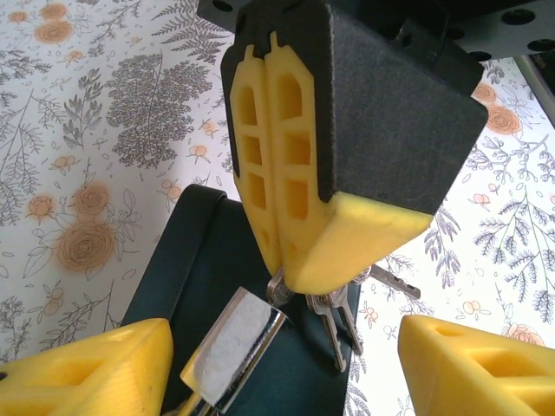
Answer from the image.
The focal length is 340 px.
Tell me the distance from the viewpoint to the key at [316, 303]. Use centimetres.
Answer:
10.3
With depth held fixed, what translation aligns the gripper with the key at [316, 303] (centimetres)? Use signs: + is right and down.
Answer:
[0.9, -0.1]
